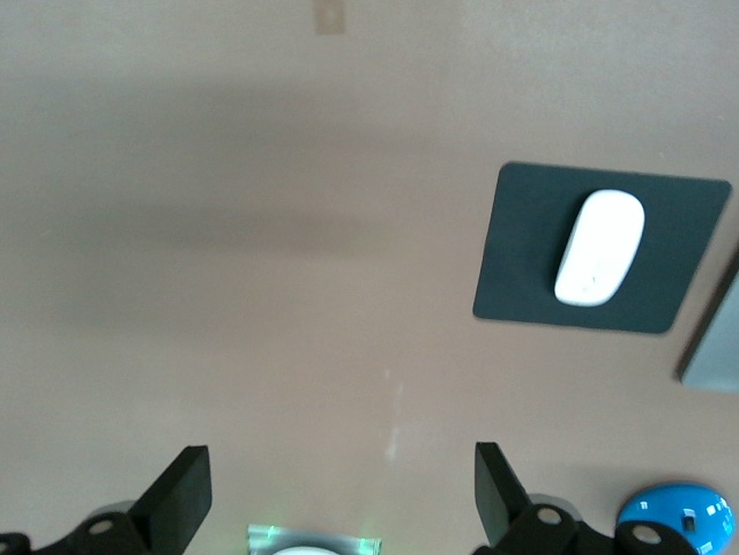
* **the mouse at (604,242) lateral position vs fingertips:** 21.6 cm to the right
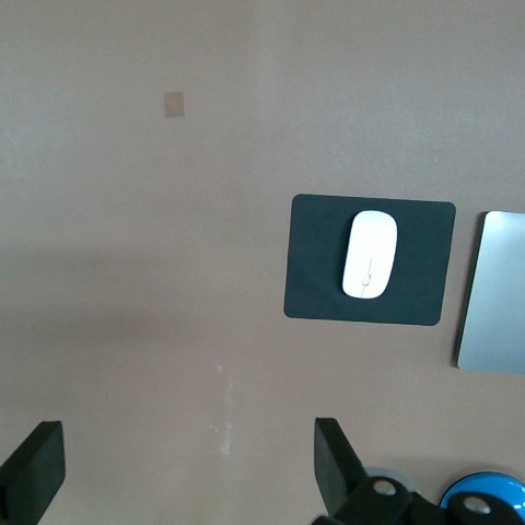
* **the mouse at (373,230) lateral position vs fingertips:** 20.1 cm to the right
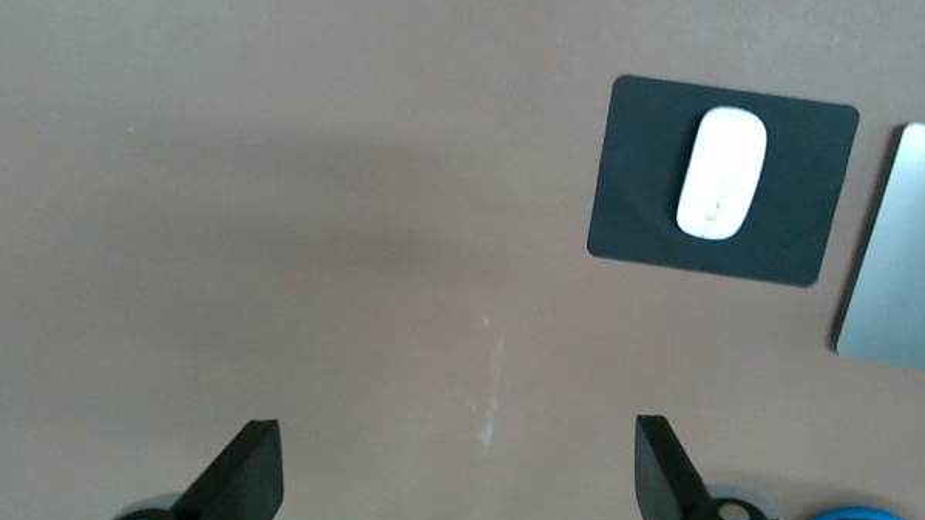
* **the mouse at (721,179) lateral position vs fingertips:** 19.5 cm to the right
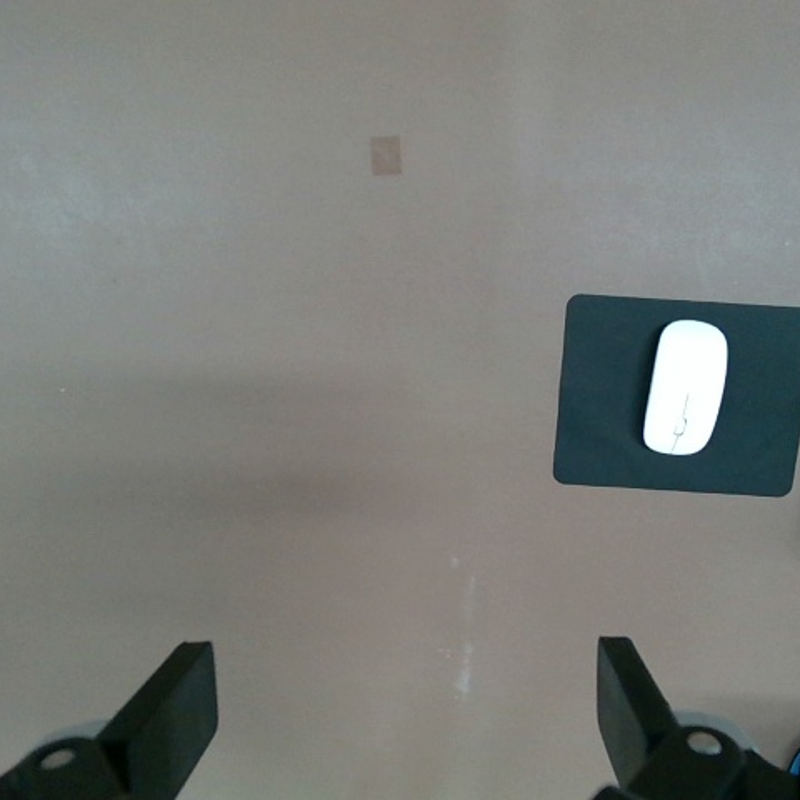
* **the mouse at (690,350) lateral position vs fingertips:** 20.2 cm to the right
